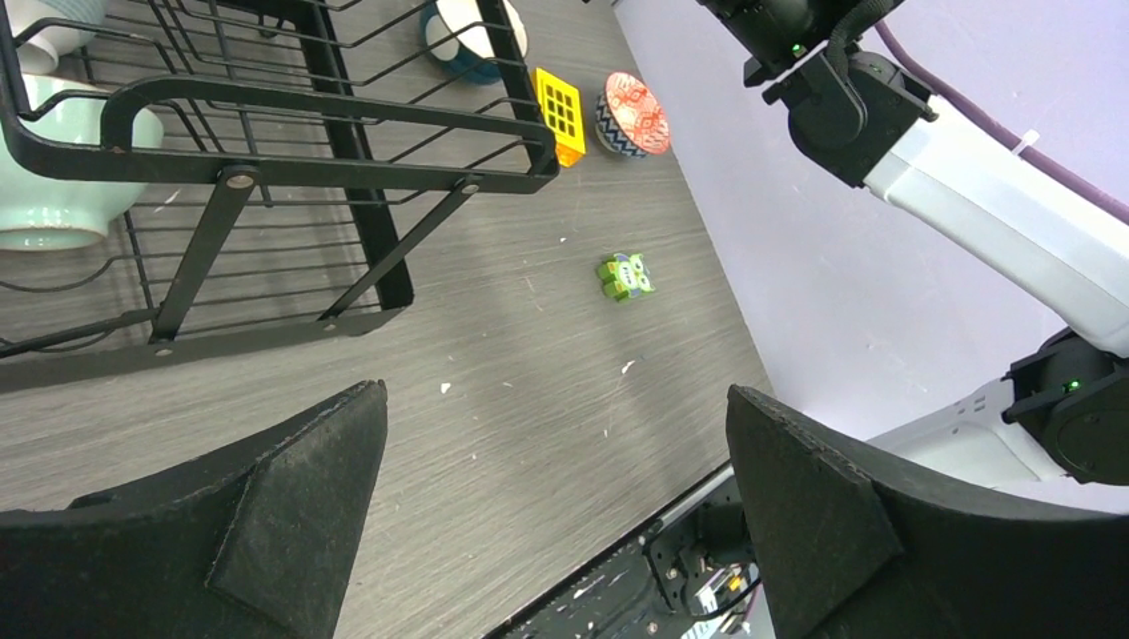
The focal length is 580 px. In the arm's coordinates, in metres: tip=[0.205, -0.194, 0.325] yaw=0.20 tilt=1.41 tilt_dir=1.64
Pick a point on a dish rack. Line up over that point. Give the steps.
Dish rack: at (304, 172)
Spot straight below the gripper: (246, 530)
Offset right in the picture ≈ -0.060 m (as if seen from straight overhead; perspective puts the point's pixel right of the landing spot)
Offset up in the picture ≈ 0.088 m
Picture right, in the arm's axes = (cos(yaw), sin(yaw)) = (cos(0.20), sin(0.20)) = (0.980, 0.199)
Picture up, in the arm's axes = (-sin(yaw), cos(yaw)) = (-0.199, 0.980)
Move = offset right * picture right + offset up * picture up = -0.060 * (0.980, 0.199) + 0.088 * (-0.199, 0.980) = (-0.076, 0.074) m
Goal = tip + move = (0.205, -0.194) + (-0.076, 0.074) = (0.129, -0.120) m
Distance to move = sqrt((-0.076)^2 + 0.074^2) = 0.106 m
Already lined up (within 0.02 m)? 0.106 >= 0.02, so no
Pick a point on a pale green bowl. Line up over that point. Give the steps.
Pale green bowl: at (56, 212)
Spot straight below the gripper: (246, 530)
Offset right in the picture ≈ -0.138 m
Offset up in the picture ≈ 0.126 m
Picture right, in the arm's axes = (cos(yaw), sin(yaw)) = (cos(0.20), sin(0.20)) = (0.980, 0.199)
Picture up, in the arm's axes = (-sin(yaw), cos(yaw)) = (-0.199, 0.980)
Move = offset right * picture right + offset up * picture up = -0.138 * (0.980, 0.199) + 0.126 * (-0.199, 0.980) = (-0.160, 0.096) m
Goal = tip + move = (0.205, -0.194) + (-0.160, 0.096) = (0.045, -0.098) m
Distance to move = sqrt((-0.160)^2 + 0.096^2) = 0.187 m
Already lined up (within 0.02 m)? 0.187 >= 0.02, so no
